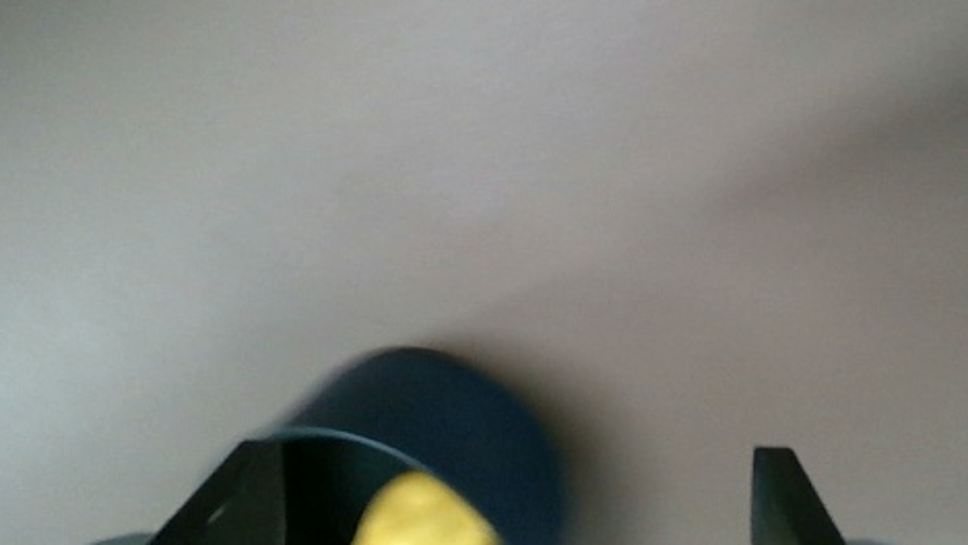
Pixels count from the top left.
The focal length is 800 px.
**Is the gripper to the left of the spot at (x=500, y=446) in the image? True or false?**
False

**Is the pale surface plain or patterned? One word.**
Plain

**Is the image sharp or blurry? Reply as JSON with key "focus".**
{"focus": "blurry"}

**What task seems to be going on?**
The gripper seems to be reaching around the rim of a dark cup-like container with something yellow inside, perhaps to pick it up.

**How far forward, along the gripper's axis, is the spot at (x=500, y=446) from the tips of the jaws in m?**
~0.193 m

